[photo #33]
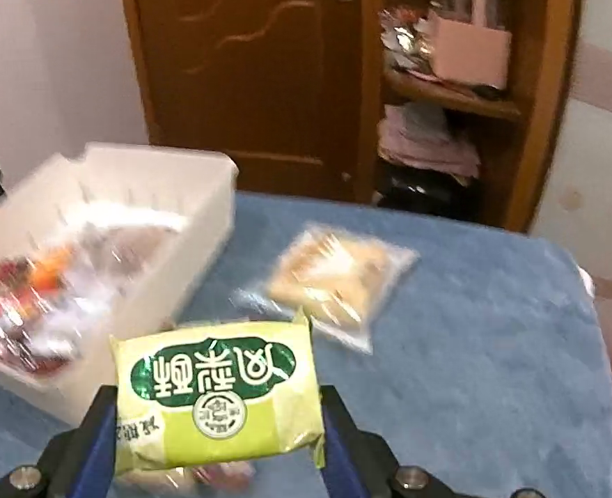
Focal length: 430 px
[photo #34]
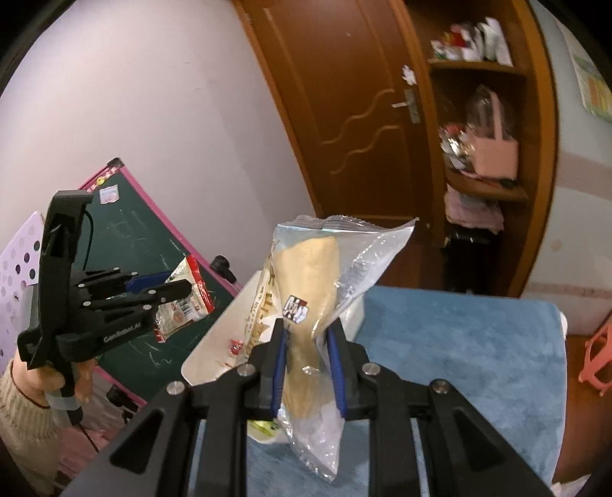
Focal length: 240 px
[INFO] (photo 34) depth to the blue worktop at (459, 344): 32.7 cm
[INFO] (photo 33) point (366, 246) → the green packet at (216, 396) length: 34.9 cm
